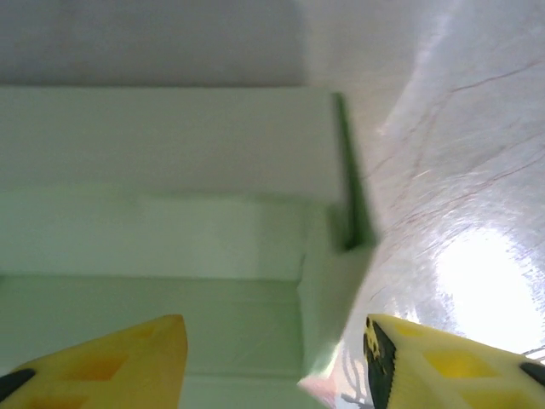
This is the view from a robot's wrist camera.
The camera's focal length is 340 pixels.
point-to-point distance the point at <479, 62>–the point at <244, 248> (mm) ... 90
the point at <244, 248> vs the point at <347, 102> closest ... point at <347, 102>
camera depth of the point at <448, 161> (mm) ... 93
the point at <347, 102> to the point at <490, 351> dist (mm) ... 63
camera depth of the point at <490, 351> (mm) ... 69
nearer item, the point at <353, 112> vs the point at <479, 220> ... point at <353, 112>
